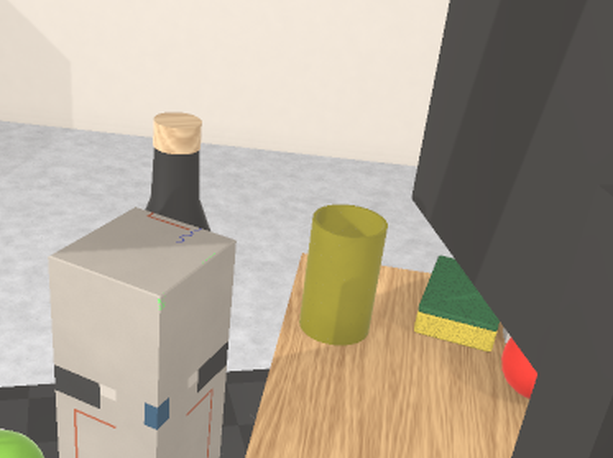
If you measured from the camera, would the sponge at (456, 309) or the box at (140, 376) be closer? the box
does the camera sit more than 1000 mm from the mug at (342, 273) no
how far away is the spot at pixel (298, 237) from the box at (140, 376)
Give it in millimeters. 2468 mm
If I'm looking through this camera, how far away is the spot at pixel (158, 153) in millimeters? 507 mm
The spot at pixel (229, 294) — depth in millimeters? 464 mm
